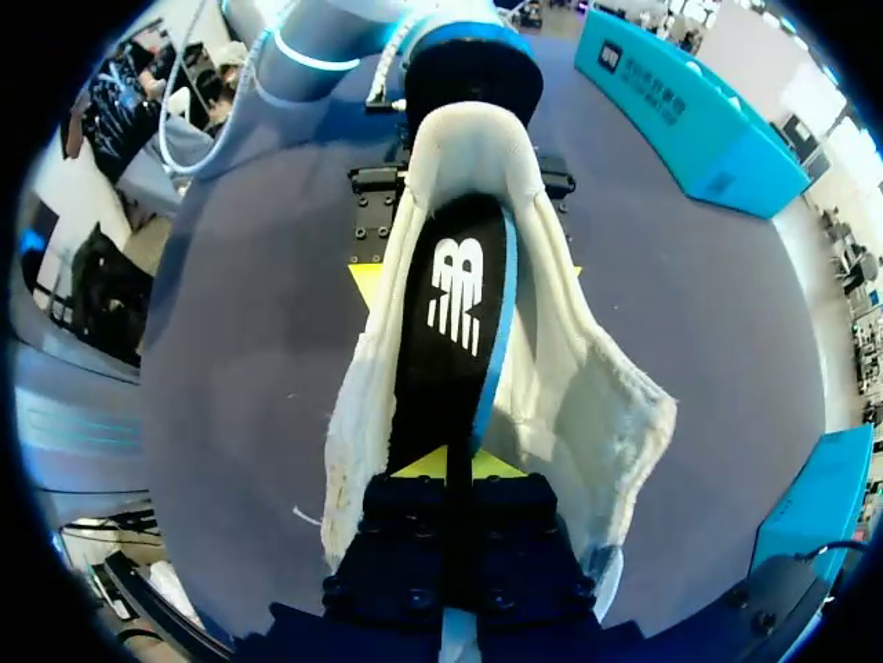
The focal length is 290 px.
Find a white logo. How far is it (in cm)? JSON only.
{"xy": [458, 275], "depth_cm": 10.8}
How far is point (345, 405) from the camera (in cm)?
8.6
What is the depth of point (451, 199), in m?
0.103
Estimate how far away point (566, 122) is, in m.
0.256
